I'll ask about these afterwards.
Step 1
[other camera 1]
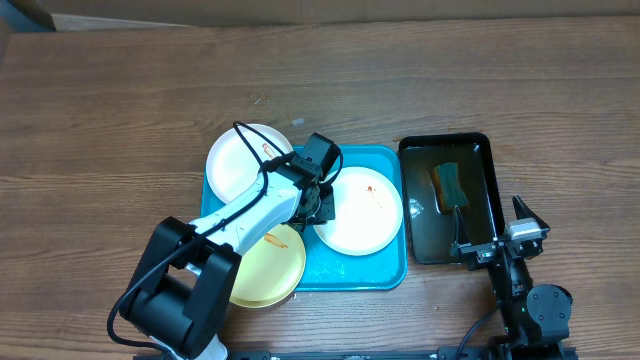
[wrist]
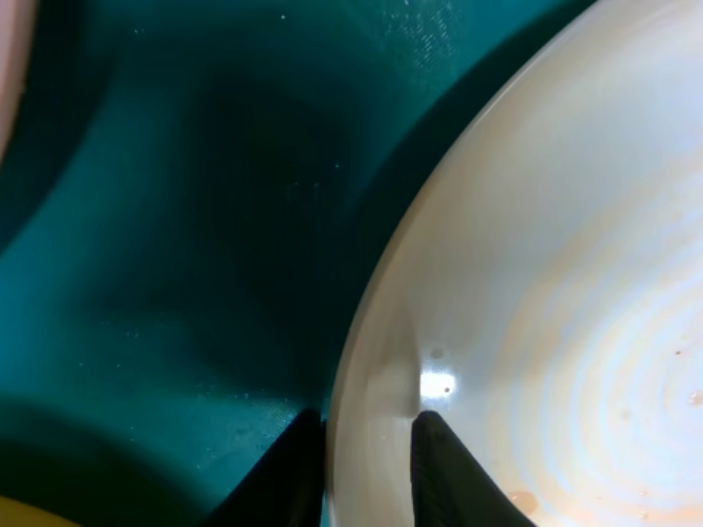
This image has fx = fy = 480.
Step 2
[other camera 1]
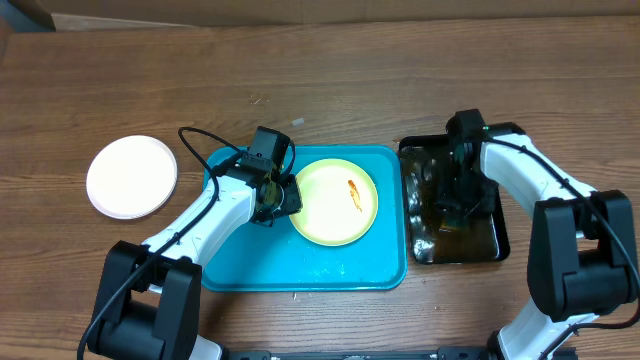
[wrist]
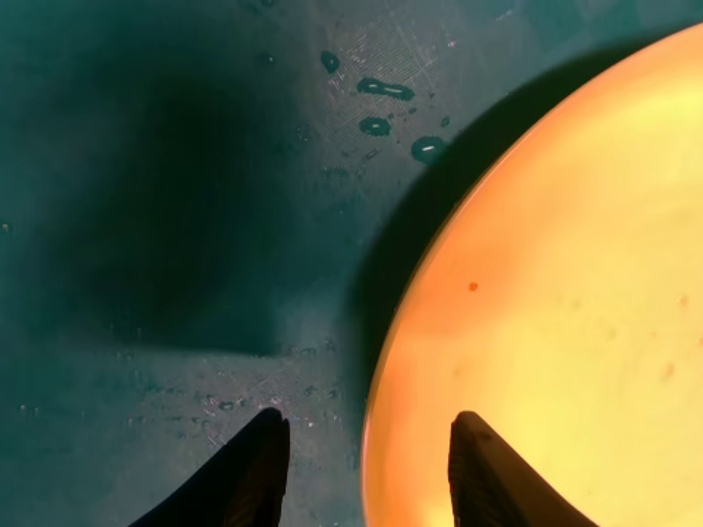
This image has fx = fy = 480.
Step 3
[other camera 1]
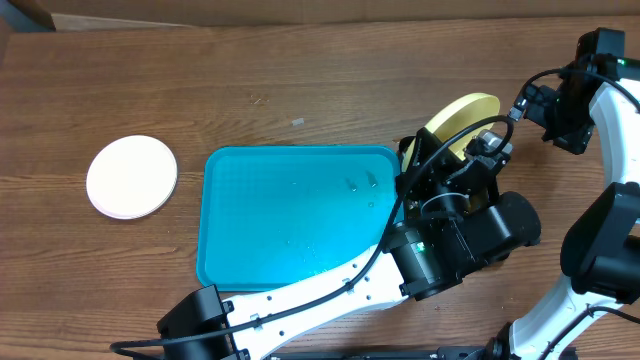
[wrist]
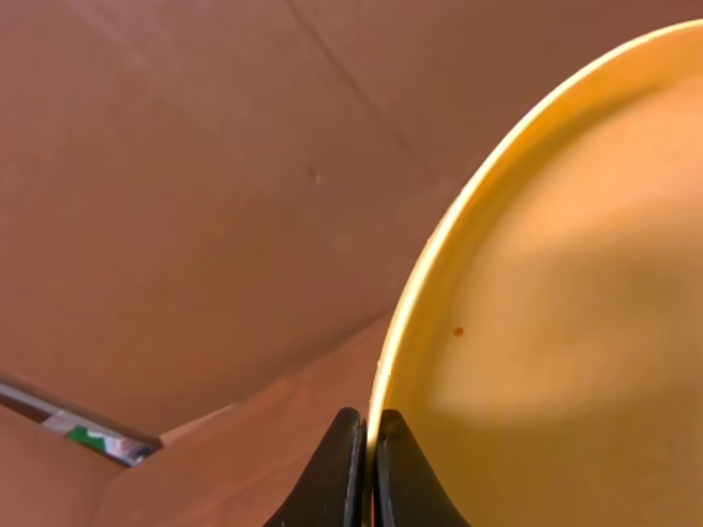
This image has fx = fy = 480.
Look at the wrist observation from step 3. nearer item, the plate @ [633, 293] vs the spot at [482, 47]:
the plate @ [633, 293]
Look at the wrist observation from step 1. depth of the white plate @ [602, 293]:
3.9 inches
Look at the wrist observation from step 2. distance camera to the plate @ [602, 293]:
4.8 inches
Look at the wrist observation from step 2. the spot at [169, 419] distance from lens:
4.5 inches
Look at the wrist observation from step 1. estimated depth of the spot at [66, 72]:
3.1 inches
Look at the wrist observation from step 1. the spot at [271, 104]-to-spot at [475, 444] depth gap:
1.0 inches
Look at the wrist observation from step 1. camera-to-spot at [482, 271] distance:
3.8 inches
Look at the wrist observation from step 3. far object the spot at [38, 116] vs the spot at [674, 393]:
the spot at [38, 116]
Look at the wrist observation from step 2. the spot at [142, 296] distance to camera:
4.2 inches
